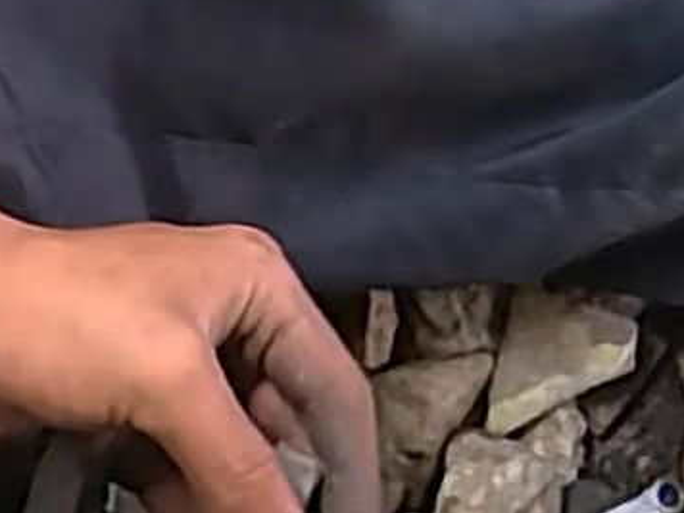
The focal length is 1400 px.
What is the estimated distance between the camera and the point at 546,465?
0.488 metres

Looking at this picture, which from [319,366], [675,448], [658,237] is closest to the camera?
[319,366]

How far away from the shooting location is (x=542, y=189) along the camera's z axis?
43.2cm

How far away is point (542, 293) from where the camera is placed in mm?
508

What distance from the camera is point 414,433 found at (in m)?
0.492

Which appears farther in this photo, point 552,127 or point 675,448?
point 675,448

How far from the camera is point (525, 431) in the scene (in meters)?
0.499

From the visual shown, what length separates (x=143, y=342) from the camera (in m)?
0.329

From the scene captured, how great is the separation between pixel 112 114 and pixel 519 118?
130mm

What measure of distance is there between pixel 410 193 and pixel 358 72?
4.6 centimetres

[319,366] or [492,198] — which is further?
[492,198]

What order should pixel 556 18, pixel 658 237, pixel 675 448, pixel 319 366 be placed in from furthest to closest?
pixel 675 448 > pixel 658 237 > pixel 556 18 > pixel 319 366

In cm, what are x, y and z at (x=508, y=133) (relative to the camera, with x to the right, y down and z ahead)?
(5.2, -3.8, 43.9)

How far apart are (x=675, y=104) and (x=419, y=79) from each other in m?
0.076

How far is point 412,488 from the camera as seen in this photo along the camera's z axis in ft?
1.661

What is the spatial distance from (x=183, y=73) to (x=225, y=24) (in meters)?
0.023

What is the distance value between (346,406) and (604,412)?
18.2cm

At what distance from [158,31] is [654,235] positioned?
17.4cm

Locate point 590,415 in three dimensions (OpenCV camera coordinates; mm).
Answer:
(91, 58, 517)

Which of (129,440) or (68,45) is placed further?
(68,45)

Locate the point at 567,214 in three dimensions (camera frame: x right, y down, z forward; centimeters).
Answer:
(6.9, -1.3, 43.2)

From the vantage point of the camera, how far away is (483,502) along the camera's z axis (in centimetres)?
47.4

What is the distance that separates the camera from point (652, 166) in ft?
1.372
